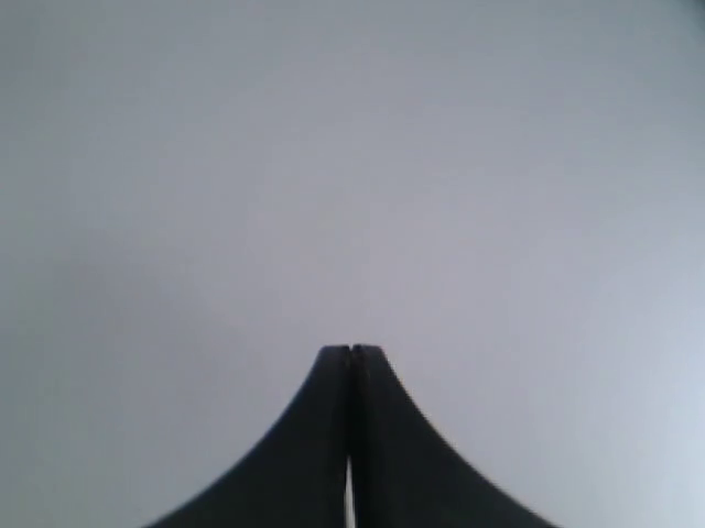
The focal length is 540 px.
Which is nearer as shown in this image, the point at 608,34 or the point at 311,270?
the point at 311,270

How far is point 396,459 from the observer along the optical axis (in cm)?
7.3

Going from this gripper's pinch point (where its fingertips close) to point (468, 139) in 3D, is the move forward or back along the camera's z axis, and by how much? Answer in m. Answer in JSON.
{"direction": "forward", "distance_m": 0.263}

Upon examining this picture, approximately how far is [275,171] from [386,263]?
0.313 feet

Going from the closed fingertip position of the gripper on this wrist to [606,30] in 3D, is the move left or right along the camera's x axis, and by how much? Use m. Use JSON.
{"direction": "right", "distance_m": 0.195}

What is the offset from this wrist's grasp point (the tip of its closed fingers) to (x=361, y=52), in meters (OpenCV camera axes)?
(0.007, -0.167, 0.272)

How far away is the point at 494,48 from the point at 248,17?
18.1 centimetres

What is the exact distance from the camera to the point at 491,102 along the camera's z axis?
0.393 m

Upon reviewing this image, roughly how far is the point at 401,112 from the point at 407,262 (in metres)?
0.108

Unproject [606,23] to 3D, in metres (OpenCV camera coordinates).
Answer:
(0.198, -0.167, 0.423)

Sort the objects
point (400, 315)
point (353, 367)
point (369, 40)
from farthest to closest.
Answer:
point (369, 40), point (400, 315), point (353, 367)

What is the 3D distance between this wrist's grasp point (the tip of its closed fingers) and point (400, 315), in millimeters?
227

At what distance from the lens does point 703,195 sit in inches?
15.40

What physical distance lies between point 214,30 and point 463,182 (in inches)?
8.01

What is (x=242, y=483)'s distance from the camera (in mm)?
67

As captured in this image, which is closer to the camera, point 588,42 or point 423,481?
point 423,481

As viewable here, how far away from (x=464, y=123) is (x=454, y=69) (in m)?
0.043

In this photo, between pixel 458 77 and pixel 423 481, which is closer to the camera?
pixel 423 481

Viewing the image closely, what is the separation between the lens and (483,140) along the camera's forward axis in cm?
38.4

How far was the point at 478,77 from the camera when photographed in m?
0.397

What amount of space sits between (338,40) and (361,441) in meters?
0.351

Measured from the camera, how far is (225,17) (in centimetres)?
38.6

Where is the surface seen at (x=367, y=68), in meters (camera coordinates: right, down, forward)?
(0.012, -0.122, 0.389)

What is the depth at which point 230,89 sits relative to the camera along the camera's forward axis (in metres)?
0.372

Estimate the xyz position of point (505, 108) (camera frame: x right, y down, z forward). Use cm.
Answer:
(11.2, -9.5, 39.3)

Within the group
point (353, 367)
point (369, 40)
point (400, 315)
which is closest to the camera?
point (353, 367)

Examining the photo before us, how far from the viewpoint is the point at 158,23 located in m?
0.379
